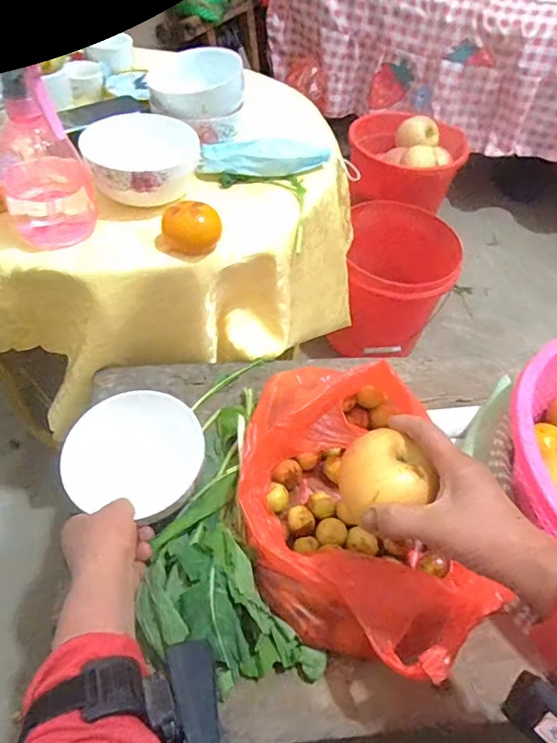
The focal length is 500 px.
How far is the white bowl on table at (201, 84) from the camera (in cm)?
61.3
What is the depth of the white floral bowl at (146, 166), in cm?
57.0
